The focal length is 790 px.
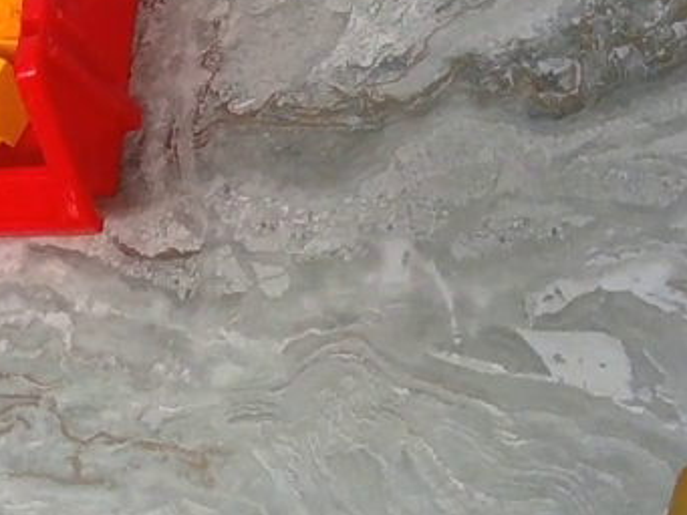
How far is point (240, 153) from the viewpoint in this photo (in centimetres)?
31.2

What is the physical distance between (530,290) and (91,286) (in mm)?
170

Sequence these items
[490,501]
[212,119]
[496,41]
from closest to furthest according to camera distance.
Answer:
[490,501] < [496,41] < [212,119]

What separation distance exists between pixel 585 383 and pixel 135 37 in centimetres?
23.5

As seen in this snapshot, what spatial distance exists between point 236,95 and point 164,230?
63 mm

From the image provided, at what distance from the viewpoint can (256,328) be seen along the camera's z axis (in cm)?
29.0

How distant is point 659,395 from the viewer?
0.822 ft

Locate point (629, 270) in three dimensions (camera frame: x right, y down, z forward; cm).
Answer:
(9.2, 0.4, 26.3)

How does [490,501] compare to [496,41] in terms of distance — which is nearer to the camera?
[490,501]

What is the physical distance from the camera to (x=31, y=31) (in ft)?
0.837

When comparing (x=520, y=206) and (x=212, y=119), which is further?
(x=212, y=119)

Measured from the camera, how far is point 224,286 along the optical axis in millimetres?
298

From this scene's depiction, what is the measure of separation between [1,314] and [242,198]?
0.377 ft

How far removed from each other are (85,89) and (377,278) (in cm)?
12.7

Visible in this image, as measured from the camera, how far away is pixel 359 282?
28.4cm

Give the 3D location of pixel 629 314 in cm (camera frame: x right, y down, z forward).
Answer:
(9.0, 1.8, 25.9)

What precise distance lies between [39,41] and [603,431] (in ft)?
0.722

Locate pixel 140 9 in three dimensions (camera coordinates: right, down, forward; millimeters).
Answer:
(-93, -113, 346)

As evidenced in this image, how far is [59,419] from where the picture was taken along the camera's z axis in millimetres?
300

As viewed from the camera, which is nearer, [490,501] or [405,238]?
[490,501]

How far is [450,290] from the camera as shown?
0.276m

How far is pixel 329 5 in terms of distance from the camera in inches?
12.62

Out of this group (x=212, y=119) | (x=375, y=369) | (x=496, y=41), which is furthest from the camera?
(x=212, y=119)
